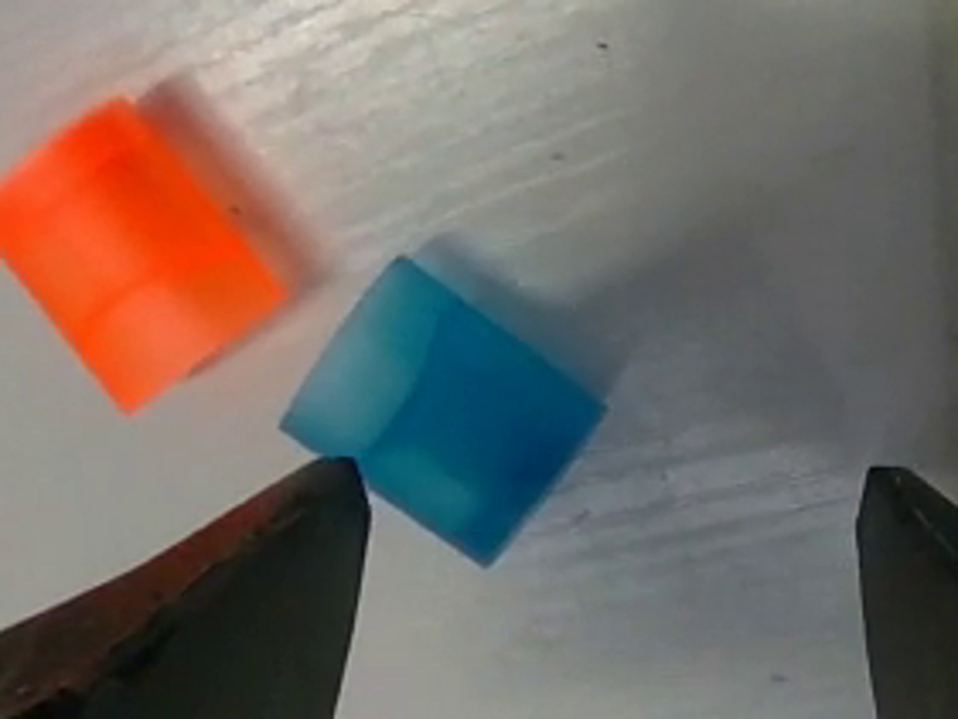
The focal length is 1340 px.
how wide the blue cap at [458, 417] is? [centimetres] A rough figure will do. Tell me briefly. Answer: The real width of the blue cap at [458, 417] is roughly 3 centimeters.
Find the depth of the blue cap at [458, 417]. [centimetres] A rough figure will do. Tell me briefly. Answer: The distance from the camera to the blue cap at [458, 417] is 16 centimeters.
